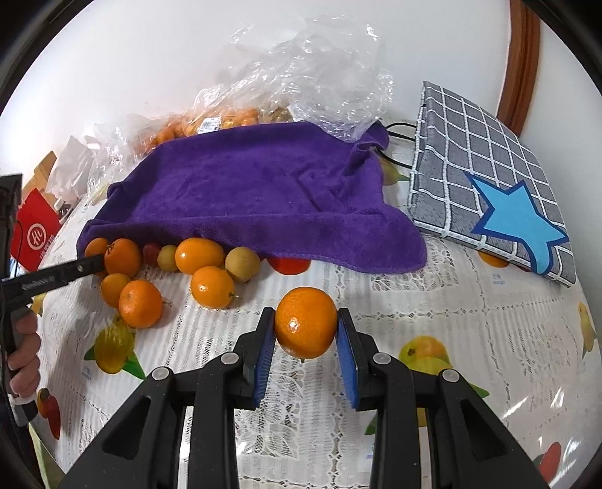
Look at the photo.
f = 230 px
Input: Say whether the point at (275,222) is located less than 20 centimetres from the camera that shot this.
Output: yes
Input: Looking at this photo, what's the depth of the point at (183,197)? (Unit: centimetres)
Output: 25.3 centimetres
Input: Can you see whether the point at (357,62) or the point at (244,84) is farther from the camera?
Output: the point at (244,84)
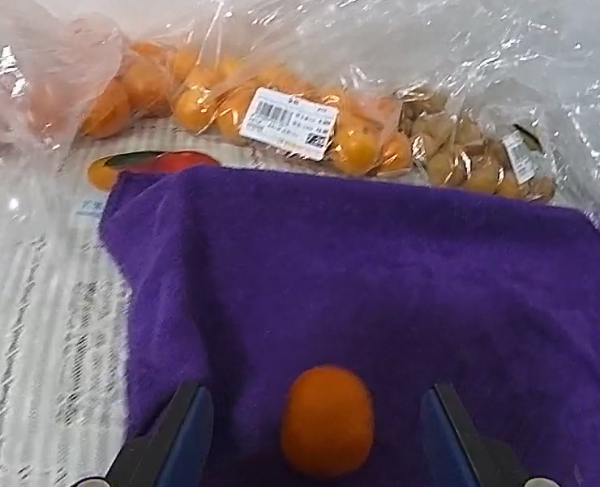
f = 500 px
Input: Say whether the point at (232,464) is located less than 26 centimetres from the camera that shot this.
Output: yes
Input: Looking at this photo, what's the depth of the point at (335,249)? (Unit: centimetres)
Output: 26.8 centimetres
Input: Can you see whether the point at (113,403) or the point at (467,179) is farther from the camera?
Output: the point at (467,179)
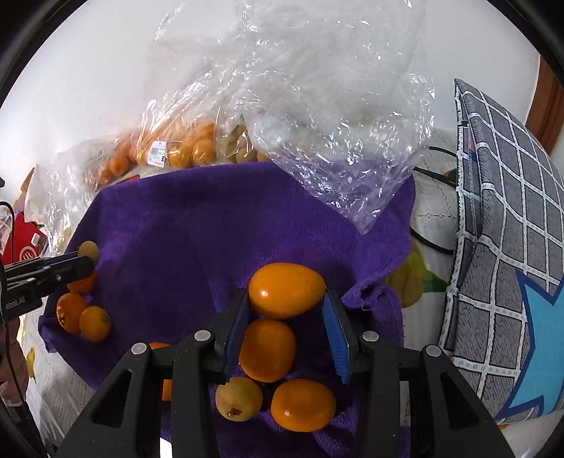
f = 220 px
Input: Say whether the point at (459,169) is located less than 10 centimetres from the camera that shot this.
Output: no
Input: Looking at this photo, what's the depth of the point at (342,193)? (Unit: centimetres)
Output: 14.1 centimetres
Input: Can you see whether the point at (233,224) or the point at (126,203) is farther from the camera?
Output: the point at (126,203)
